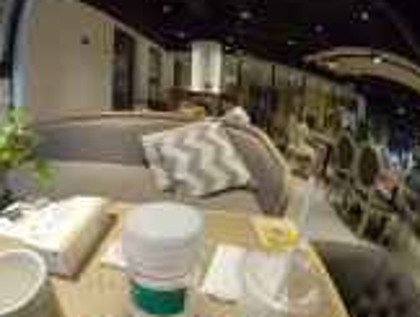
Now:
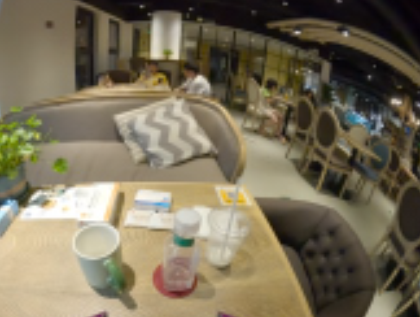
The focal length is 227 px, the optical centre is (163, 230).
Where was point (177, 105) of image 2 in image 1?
[212, 128]
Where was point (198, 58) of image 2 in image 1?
[238, 94]
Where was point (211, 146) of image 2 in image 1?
[249, 177]
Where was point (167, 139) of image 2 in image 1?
[197, 164]
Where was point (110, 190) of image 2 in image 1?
[90, 207]
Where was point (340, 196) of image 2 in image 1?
[379, 242]
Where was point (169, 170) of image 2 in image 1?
[198, 201]
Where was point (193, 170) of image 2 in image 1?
[226, 203]
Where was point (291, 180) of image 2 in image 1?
[332, 225]
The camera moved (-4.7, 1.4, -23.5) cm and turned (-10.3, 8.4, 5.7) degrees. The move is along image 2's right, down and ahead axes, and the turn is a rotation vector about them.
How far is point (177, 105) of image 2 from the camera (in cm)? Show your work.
In image 1: (212, 128)
Lens distortion: too large to triangulate
Estimated depth ≈ 125.7 cm
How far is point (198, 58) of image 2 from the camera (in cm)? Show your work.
In image 1: (238, 94)
Lens distortion: too large to triangulate
Estimated depth ≈ 465.2 cm
